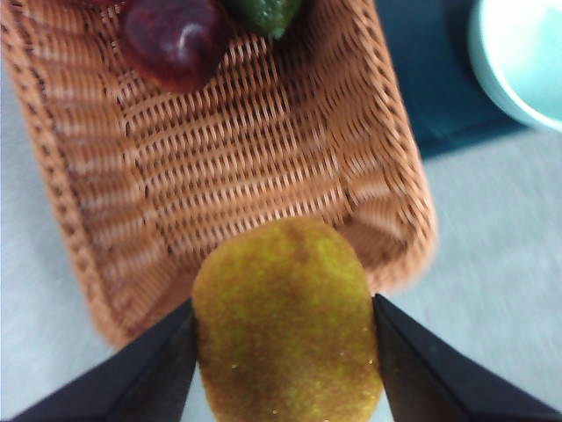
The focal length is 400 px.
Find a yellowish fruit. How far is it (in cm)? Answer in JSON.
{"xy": [285, 321], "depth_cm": 10.3}
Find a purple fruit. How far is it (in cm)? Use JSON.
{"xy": [176, 40], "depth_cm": 21.3}
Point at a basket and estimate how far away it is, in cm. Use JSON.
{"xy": [229, 168], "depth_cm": 27.2}
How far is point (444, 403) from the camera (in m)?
0.076
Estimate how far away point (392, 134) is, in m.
0.217
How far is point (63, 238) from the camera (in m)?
0.217
